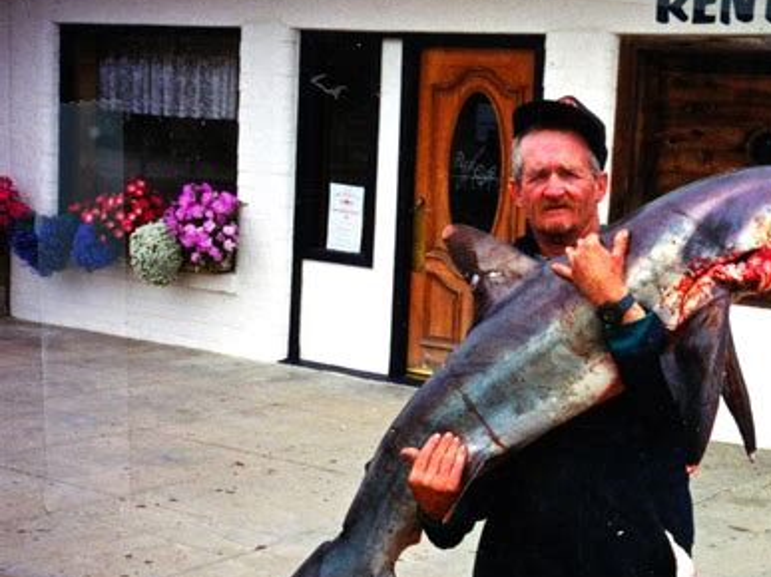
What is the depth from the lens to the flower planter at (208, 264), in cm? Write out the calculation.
Opposite edges: (182, 268), (236, 263)
Actual span parallel to the image plane ≈ 34.0 cm
Span in pixels = √((236 - 182)² + (268 - 263)²) = 54 px
Focal length ≈ 1410 px
Distance from the camera = focal length · actual span / span in pixels = 1410 · 34.0 / 54 = 887.8 cm
